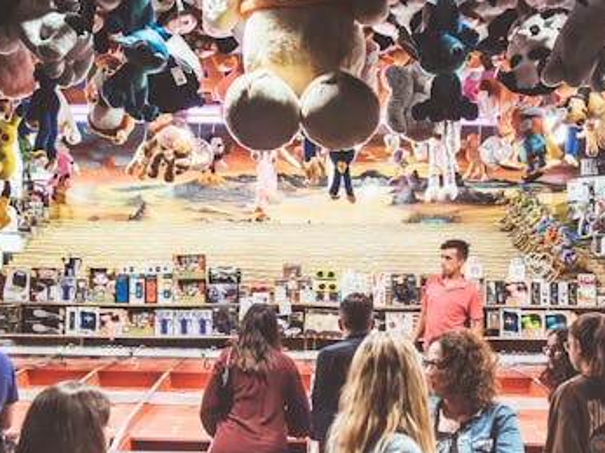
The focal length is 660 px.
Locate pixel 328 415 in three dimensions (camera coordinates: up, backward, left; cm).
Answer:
(-92, -311, -12)

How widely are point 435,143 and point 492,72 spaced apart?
0.51m

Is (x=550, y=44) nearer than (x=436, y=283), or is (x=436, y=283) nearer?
(x=550, y=44)

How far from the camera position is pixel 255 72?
70.3 inches

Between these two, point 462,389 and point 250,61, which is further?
point 462,389

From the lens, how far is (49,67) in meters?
2.24

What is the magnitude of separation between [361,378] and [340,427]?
17cm

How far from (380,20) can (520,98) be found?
206 centimetres

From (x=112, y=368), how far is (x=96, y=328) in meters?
2.50

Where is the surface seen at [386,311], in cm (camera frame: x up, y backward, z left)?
(-95, -728, -91)

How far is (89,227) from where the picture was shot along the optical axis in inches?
319

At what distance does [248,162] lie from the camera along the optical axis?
8336mm

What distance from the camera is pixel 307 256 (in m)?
7.96

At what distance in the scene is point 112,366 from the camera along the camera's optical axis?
484cm

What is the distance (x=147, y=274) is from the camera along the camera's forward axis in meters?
7.33

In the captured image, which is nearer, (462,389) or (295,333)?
(462,389)

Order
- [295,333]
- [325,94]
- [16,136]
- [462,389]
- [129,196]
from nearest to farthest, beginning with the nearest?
[325,94] → [462,389] → [16,136] → [295,333] → [129,196]

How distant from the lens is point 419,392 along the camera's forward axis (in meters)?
2.02

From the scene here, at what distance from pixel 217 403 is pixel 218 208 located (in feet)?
17.5

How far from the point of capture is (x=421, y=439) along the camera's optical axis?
77.4 inches

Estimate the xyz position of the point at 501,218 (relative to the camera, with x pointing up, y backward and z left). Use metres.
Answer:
(0.07, -8.08, -2.36)

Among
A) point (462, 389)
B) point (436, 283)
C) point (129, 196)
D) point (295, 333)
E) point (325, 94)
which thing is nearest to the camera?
point (325, 94)

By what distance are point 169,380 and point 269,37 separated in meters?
3.64
